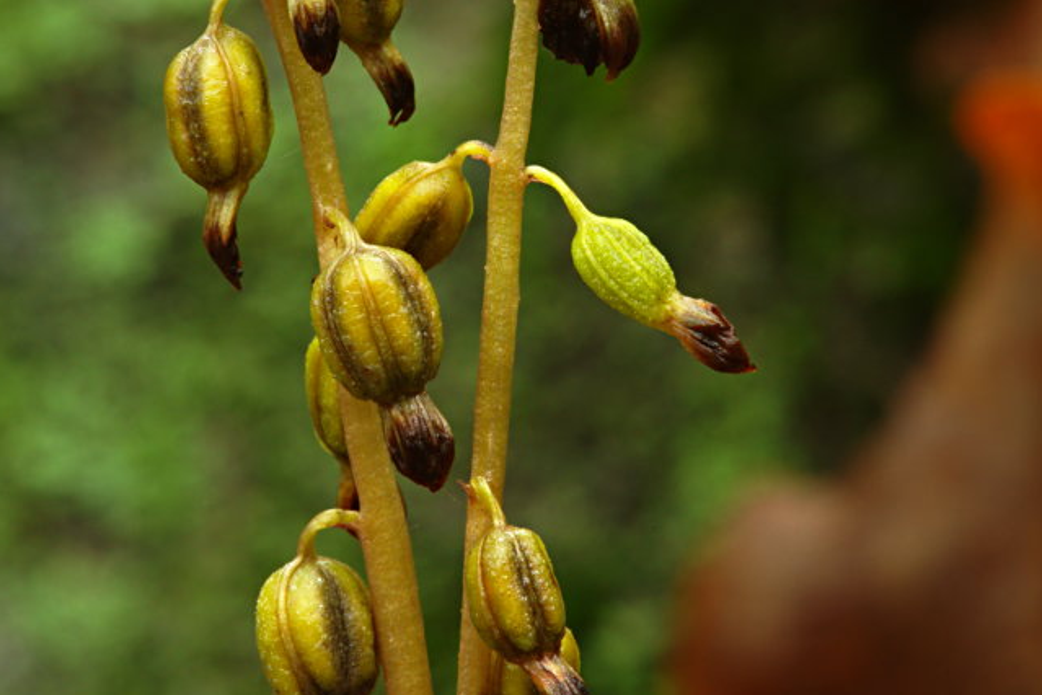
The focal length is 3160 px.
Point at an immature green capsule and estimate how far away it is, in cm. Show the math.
Position in the image: (219, 129)
Endpoints: (214, 15), (234, 287)
Apparent size = sqrt((234 - 214)**2 + (287 - 15)**2) = 273 px
Actual size ~ 1.2 cm
Distance from the camera = focal length * actual size / apparent size = 3160 * 1.2 / 273 = 13.9 cm
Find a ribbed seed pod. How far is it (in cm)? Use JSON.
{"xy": [320, 659], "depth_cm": 14.1}
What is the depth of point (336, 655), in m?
0.141
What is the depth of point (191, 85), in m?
0.140
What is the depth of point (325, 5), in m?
0.136
